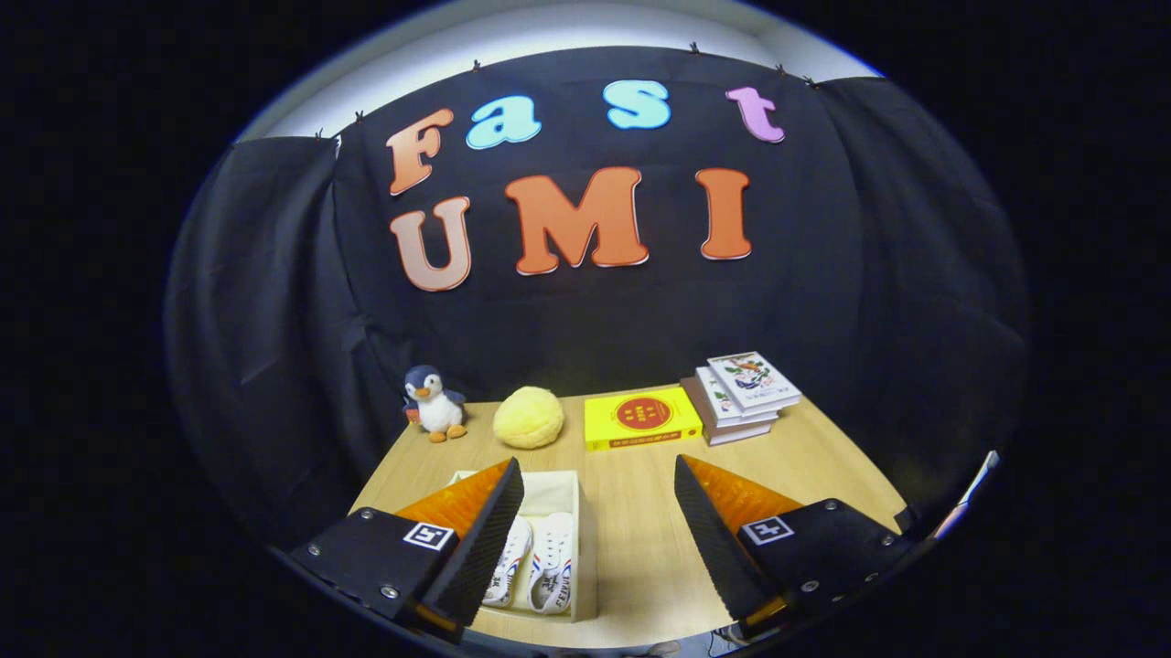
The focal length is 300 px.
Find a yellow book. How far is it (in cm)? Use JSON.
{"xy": [642, 418], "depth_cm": 65.3}
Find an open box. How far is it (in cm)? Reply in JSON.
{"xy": [575, 511], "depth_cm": 30.1}
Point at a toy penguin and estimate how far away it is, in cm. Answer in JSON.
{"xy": [434, 404], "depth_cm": 64.8}
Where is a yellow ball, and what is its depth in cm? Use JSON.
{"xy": [528, 418], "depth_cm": 60.4}
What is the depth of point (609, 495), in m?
0.484
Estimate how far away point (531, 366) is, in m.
0.921
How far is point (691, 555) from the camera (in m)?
0.329
